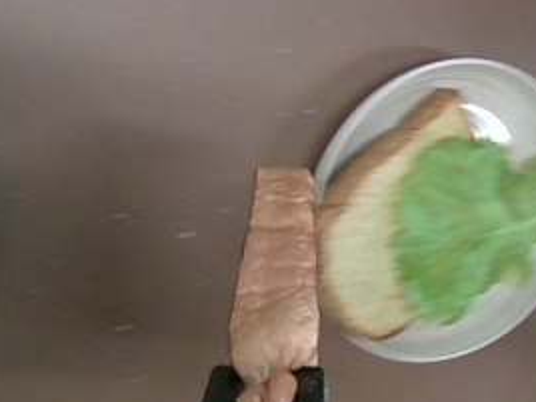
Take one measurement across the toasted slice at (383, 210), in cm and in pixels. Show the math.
Physical span: about 14.0 cm
Edge pixels: (347, 326), (415, 108)
Span in pixels = sqrt((415 - 347)^2 + (326 - 108)^2) = 228 px
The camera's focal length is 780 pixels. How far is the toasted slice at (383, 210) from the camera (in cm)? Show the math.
Depth = focal length * physical span / span in pixels = 780 * 14.0 / 228 = 47.9 cm
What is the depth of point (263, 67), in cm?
45.3
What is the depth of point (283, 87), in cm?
46.1
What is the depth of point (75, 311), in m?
0.44
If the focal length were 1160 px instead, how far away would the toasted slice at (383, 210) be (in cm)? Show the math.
Depth = focal length * physical span / span in pixels = 1160 * 14.0 / 228 = 71.2 cm
